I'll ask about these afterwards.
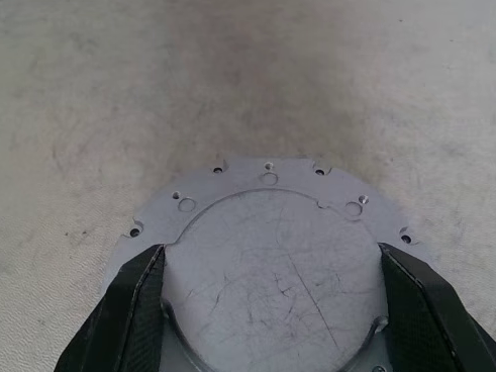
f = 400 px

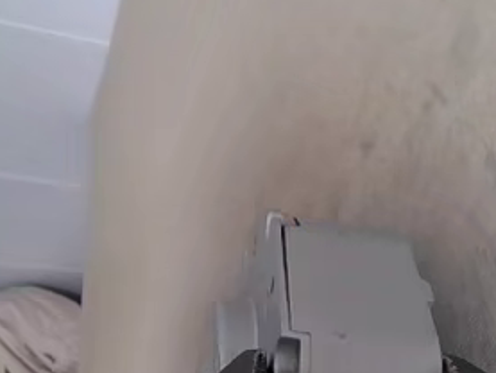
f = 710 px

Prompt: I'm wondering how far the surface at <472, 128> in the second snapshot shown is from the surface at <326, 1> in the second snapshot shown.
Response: About 90 millimeters, straight-line.

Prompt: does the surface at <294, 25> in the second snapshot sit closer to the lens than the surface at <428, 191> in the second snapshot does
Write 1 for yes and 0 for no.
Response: 0

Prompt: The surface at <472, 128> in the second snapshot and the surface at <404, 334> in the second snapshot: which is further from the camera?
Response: It would be the surface at <472, 128> in the second snapshot.

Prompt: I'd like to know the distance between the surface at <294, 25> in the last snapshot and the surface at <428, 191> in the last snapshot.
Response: That's roughly 106 millimeters.

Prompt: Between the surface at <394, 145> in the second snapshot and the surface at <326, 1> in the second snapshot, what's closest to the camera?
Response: The surface at <394, 145> in the second snapshot is nearer.

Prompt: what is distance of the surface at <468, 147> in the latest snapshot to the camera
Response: The surface at <468, 147> in the latest snapshot sits about 129 millimeters away.

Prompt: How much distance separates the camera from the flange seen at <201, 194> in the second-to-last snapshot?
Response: The camera is 120 millimeters from the flange seen at <201, 194> in the second-to-last snapshot.

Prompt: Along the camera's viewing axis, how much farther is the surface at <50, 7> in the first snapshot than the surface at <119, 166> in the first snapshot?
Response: 65 millimeters more distance.

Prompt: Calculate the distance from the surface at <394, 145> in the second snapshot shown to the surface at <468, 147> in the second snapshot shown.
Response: They're about 29 millimeters apart.

